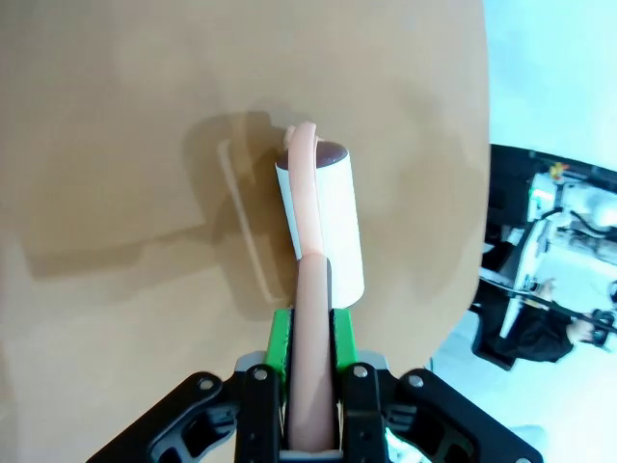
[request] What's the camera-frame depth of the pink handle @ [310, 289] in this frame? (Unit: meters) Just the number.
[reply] 0.149
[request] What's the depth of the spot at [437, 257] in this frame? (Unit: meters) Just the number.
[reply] 0.418
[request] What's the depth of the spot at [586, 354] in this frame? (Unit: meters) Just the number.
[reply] 1.941
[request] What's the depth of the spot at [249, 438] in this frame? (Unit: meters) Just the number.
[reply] 0.078
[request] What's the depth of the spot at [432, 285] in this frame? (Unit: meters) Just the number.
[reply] 0.433
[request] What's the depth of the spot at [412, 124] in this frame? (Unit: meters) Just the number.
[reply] 0.299
